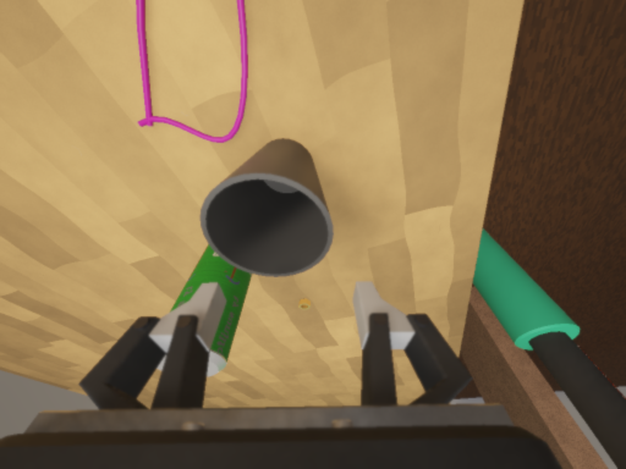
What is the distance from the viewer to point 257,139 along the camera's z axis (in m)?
0.182

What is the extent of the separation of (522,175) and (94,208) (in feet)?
4.785

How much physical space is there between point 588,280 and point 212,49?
241.8 cm

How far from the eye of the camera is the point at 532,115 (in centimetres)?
85.0

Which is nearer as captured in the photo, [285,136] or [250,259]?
[250,259]

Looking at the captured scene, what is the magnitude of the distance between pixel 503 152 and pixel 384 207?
42.98 inches

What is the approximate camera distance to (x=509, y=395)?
1.261m

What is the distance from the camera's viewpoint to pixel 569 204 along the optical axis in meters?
1.106

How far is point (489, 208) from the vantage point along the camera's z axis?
112.4cm

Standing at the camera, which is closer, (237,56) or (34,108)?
(237,56)

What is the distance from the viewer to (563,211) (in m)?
1.134

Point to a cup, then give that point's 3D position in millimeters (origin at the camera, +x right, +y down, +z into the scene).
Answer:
(270, 213), at (-36, -18, 186)

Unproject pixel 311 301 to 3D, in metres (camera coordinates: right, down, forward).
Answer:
(-0.003, 0.103, 0.333)

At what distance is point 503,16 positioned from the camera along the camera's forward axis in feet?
0.440

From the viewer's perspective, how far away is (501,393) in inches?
53.27

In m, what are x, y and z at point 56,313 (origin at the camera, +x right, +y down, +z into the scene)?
(-0.429, 0.132, 0.362)

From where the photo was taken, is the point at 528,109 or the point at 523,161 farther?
the point at 523,161

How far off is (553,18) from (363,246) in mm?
1065
